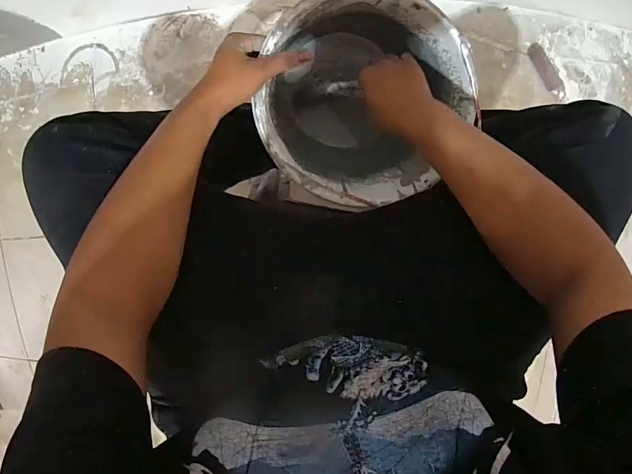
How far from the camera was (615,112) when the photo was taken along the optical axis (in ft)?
1.255

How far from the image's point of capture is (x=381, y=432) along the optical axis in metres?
0.272

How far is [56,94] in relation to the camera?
91.2 centimetres

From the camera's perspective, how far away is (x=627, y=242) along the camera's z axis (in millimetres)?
1005

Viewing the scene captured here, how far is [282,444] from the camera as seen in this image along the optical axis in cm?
27.2

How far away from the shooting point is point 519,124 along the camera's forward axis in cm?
45.4

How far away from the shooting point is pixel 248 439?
0.887ft

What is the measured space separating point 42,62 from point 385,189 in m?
0.991

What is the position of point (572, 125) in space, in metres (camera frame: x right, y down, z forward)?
(0.290, -0.123, 0.397)

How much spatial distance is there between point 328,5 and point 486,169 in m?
0.291

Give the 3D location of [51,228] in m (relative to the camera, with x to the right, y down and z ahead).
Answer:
(-0.315, -0.007, 0.430)

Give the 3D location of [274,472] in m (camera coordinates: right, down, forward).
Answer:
(-0.028, 0.156, 0.246)

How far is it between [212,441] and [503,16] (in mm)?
1078

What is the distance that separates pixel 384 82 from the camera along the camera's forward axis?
46.7cm

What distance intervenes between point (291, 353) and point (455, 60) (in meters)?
0.415

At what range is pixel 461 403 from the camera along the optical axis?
0.265 meters
